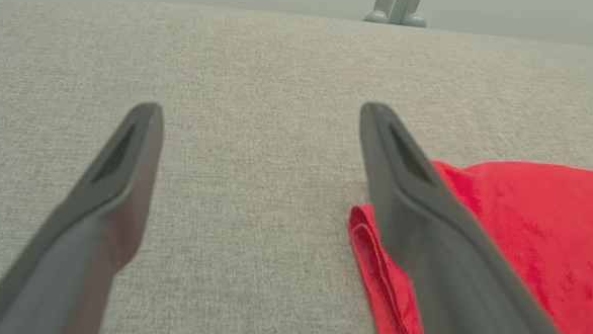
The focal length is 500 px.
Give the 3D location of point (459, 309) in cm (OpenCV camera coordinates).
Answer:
(2.1, 1.8, 7.1)

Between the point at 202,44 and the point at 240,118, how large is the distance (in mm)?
97

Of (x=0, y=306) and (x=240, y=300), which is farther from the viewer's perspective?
(x=240, y=300)

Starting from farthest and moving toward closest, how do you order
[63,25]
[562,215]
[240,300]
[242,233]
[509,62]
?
[509,62] > [63,25] > [562,215] > [242,233] > [240,300]

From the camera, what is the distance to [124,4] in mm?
417

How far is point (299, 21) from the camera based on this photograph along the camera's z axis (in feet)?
1.491

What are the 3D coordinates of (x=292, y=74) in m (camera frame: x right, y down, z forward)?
(-0.002, -0.069, 0.361)

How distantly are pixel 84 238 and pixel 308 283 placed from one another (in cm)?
17.6

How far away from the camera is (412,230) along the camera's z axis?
83mm

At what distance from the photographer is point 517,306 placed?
69mm

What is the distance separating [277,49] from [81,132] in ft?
0.576

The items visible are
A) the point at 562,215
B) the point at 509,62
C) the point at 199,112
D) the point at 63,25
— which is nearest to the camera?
the point at 562,215

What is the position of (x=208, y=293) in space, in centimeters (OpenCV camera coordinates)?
(-3.9, 5.5, 22.5)

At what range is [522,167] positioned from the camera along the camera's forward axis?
0.301 metres

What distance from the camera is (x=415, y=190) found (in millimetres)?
83

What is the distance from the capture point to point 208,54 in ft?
1.184

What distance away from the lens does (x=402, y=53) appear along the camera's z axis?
1.402 ft

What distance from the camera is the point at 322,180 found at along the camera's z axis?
0.285 metres

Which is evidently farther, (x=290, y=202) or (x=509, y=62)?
(x=509, y=62)

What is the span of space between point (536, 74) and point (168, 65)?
0.317 meters

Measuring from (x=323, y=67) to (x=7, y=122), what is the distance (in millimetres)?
223

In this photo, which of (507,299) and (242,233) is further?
(242,233)

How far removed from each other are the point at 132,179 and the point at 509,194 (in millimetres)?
246
